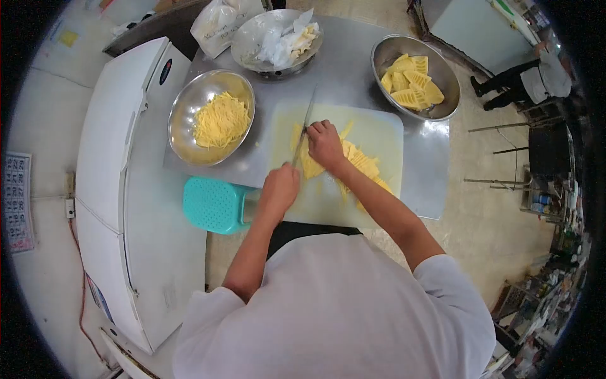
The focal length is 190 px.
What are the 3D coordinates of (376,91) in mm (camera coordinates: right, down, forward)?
(251, -333, 568)

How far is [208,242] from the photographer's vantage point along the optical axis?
1411 mm

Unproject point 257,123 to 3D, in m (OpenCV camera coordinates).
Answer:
(-0.142, -0.207, 0.574)

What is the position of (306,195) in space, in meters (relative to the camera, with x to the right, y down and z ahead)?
(0.011, 0.016, 0.511)

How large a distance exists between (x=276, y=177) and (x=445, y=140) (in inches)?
23.60

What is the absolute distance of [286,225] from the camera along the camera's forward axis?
0.50 m

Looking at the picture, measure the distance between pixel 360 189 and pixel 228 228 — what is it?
68.4cm

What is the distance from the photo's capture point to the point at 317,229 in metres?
0.48

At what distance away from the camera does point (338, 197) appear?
1.650 ft

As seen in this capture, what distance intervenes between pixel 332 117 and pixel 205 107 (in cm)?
40.3

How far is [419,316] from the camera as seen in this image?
156 mm

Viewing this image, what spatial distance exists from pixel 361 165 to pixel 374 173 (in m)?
0.04

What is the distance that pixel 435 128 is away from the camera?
534mm

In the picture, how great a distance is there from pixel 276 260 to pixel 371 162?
35.1 cm

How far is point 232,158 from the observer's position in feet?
2.00

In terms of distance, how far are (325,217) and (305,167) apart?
14.5 centimetres

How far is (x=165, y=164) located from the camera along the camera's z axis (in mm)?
619

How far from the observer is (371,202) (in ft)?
1.30
